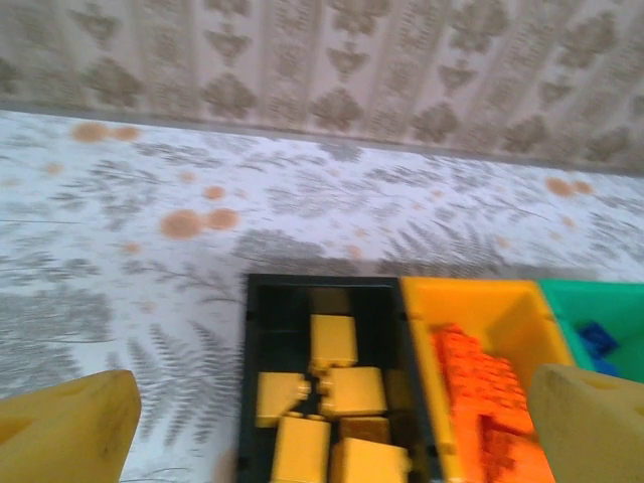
How much greater is the camera distance to the surface at (250, 31) than to the surface at (363, 316)? Use a full sentence.
The offset in depth of the surface at (250, 31) relative to the surface at (363, 316) is 4.3 inches.
Is the surface at (581, 463) farther from the camera than the surface at (229, 116)? Return a boolean.
false
Next, the distance between the surface at (229, 116) and the surface at (250, 31). Use a full sentence.
Going straight from the surface at (229, 116) to the surface at (250, 31) covers 4.7 inches.
From the surface at (140, 168), how far is the surface at (350, 28)? Use a full sentence.
The surface at (350, 28) lies at a distance from the surface at (140, 168) of about 11.2 inches.
What's the camera depth reading for the surface at (350, 28)? Use a full sentence.
Looking through the camera, the surface at (350, 28) is about 17.4 inches away.
Now find how far the surface at (58, 170) is from the surface at (581, 463). Use a full sentence.
A straight line from the surface at (581, 463) to the surface at (58, 170) would be 19.4 inches long.
From this vantage point, how far off is the surface at (58, 170)? Use a full sentence.
The distance between the camera and the surface at (58, 170) comes out to 16.4 inches.
Is the surface at (140, 168) more distant from the camera than 40 inches? Return a boolean.
false
